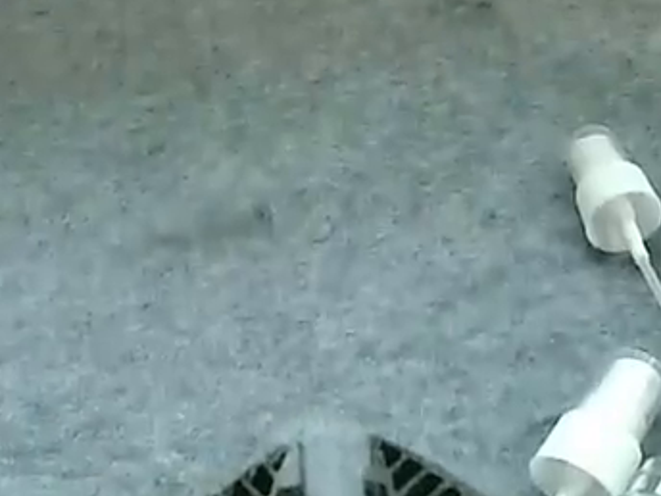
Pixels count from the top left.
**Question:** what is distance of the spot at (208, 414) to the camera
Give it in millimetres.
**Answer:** 250 mm, roughly.

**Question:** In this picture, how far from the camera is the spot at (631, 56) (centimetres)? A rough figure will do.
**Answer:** 33 cm.

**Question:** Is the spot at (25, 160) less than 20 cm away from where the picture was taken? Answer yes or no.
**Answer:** no

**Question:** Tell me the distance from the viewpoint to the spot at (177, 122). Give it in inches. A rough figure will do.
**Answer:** Maybe 14 in.

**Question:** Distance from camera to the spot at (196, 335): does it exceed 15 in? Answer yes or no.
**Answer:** no

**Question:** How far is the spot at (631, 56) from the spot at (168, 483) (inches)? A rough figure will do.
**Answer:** I'd say 9 in.

